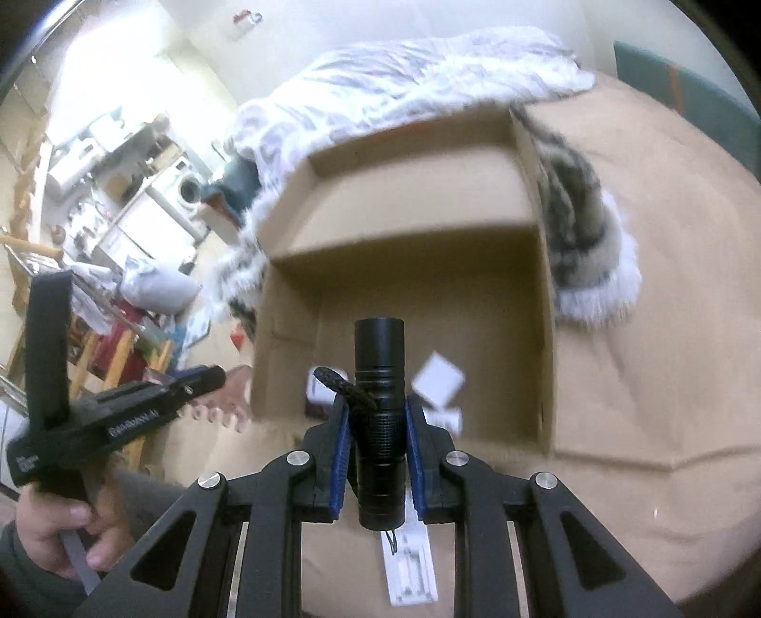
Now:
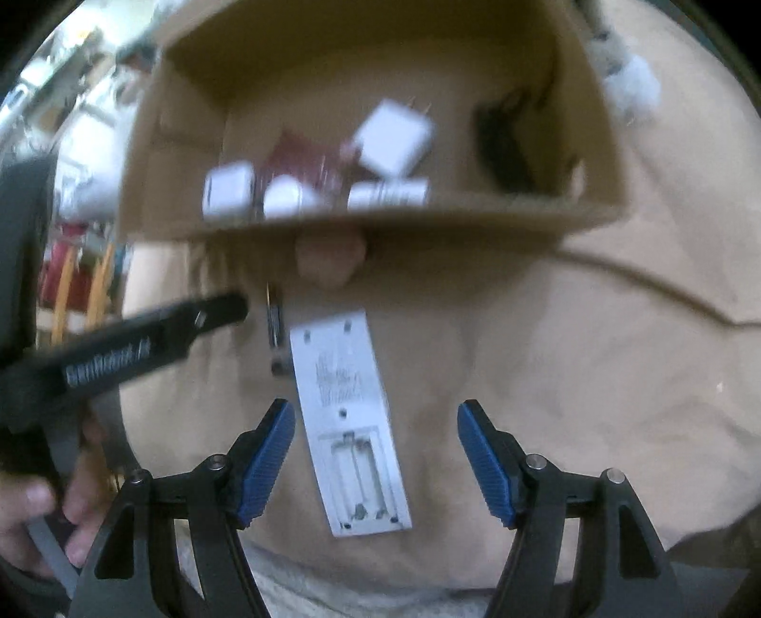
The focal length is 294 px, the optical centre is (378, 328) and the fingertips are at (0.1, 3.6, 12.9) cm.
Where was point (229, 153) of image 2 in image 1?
[322, 351]
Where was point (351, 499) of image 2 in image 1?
[403, 585]
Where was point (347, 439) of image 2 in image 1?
[405, 553]
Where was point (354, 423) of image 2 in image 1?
[410, 544]
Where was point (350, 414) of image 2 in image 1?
[408, 539]
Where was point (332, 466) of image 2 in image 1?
[395, 568]
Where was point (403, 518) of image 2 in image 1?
[433, 595]
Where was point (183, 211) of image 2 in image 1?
[292, 402]
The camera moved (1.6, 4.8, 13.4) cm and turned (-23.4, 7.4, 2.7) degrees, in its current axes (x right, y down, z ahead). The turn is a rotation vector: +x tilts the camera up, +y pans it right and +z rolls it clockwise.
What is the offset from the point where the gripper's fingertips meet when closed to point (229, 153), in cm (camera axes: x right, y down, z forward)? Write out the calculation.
Match in image 1: (322, 351)
Lens distortion: too large to triangulate
Depth by eye ~ 20.7 cm
Right of the camera ~ -13.6 cm
Down from the camera ~ -16.0 cm
From the fingertips = (right, down, depth) - fingertips = (-13.6, -16.0, 20.7) - (0.1, 3.6, 12.9) = (-13.7, -19.6, 7.8) cm
Would closing now pinch that exact spot? no
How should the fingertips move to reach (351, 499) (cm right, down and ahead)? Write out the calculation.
Match in image 1: (403, 585)
Lens distortion: too large to triangulate
Depth by eye ~ 13.4 cm
Right of the camera ~ -1.4 cm
Down from the camera ~ 8.9 cm
From the fingertips = (right, down, depth) - fingertips = (-1.4, 8.9, 13.4) - (0.1, 3.6, 12.9) = (-1.5, 5.3, 0.5) cm
Would closing now pinch that exact spot? no
